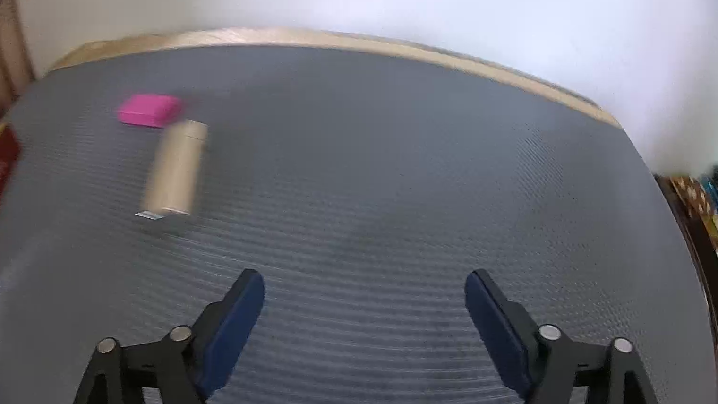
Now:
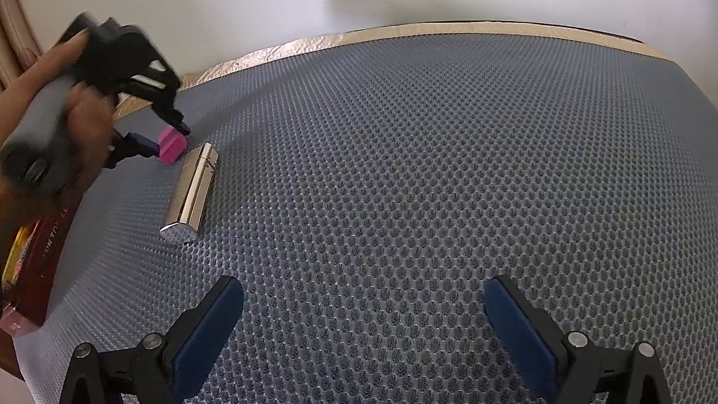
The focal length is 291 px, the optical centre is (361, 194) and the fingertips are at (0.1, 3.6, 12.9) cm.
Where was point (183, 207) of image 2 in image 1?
[170, 189]
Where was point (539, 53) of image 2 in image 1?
[503, 96]
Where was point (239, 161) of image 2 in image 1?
[224, 144]
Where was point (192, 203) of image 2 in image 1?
[183, 186]
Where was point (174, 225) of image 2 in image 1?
[159, 208]
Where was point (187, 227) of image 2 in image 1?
[176, 212]
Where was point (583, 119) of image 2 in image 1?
[540, 159]
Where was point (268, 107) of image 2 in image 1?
[253, 92]
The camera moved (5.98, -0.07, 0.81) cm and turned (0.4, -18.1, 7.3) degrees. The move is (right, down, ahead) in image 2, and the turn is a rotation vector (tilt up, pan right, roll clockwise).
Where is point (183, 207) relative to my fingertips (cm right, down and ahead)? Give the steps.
In image 1: (170, 189)
Lens distortion: large, but it has little effect on this depth
Without the rotation = (170, 189) rotated by (-0.4, 18.1, -7.3) degrees = (283, 207)
Parallax in x = 283 - 183 = 100 px
Pixels from centre = 283 - 361 = -78 px
Depth = (focal length * move right - pixels from centre * move ahead) / parallax = (291 * 5.98 - (-78) * 0.81) / 100 = (1740.18 - (-63.18)) / 100 = 1803.36 / 100 = 18.0 cm
Right of the camera: about -12.7 cm
Down from the camera: about 1.0 cm
From the fingertips = (right, down, depth) - fingertips = (-12.7, 1.0, 18.0) - (0.1, 3.6, 12.9) = (-12.8, -2.6, 5.1) cm
Between the fingers? no
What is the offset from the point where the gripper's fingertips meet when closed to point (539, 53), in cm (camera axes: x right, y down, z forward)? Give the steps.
In image 1: (503, 96)
Lens distortion: too large to triangulate
Depth: about 22.2 cm
Right of the camera: about 17.6 cm
Down from the camera: about -13.9 cm
From the fingertips = (right, down, depth) - fingertips = (17.6, -13.9, 22.2) - (0.1, 3.6, 12.9) = (17.5, -17.5, 9.3) cm
Between the fingers? no
